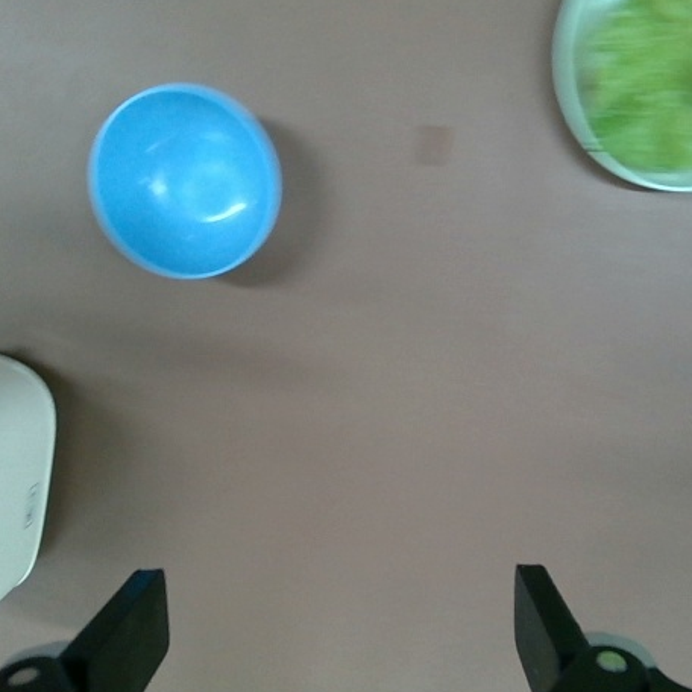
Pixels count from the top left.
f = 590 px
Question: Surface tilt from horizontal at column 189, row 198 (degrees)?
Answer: about 5 deg

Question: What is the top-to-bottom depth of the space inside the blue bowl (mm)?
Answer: about 48 mm

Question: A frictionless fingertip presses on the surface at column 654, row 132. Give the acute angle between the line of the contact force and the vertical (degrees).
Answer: about 7 deg

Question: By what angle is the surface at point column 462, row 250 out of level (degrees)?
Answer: about 0 deg

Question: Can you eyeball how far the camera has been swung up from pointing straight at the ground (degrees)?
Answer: about 15 deg

